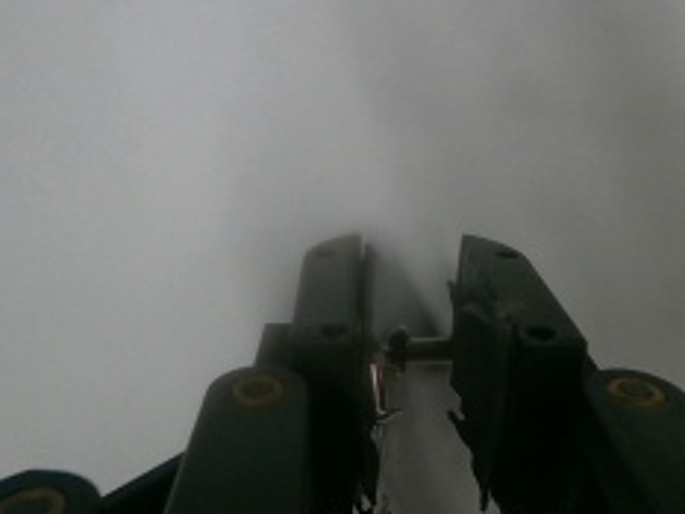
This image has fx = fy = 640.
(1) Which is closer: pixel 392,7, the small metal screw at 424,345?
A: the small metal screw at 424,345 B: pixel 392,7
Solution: A
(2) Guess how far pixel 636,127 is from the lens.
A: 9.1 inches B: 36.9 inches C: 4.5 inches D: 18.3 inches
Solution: C
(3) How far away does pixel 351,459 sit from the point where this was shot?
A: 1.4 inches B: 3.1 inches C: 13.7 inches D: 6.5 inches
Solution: B
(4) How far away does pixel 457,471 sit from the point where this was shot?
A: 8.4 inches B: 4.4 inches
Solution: B
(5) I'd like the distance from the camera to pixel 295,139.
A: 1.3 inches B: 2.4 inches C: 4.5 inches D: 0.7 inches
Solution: C
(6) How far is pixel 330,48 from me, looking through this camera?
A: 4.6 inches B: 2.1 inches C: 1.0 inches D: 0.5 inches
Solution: A
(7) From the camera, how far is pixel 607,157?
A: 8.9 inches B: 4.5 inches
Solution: B
